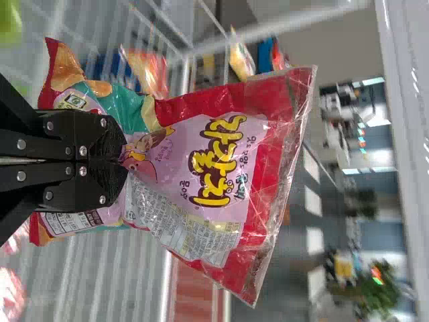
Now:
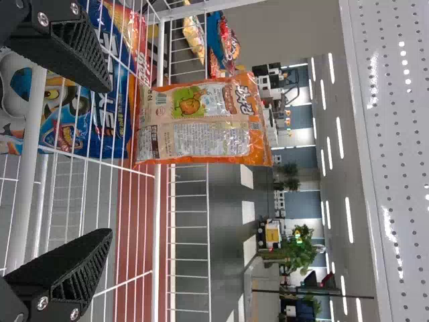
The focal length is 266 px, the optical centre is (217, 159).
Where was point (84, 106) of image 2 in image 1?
hidden
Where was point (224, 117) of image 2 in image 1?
hidden
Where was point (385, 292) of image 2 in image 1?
out of view
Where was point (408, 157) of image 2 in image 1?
out of view
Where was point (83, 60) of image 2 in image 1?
moved
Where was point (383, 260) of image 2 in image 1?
out of view
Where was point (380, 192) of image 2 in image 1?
out of view
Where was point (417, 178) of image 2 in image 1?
out of view
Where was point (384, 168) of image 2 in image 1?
out of view
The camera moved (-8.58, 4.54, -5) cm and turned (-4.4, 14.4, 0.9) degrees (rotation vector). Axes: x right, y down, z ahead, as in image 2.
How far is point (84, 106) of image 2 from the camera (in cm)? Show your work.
Match in image 1: hidden, so can't triangulate
Depth ≈ 42.3 cm
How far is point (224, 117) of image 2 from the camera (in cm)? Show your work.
Match in image 1: hidden, so can't triangulate
Depth ≈ 41.3 cm
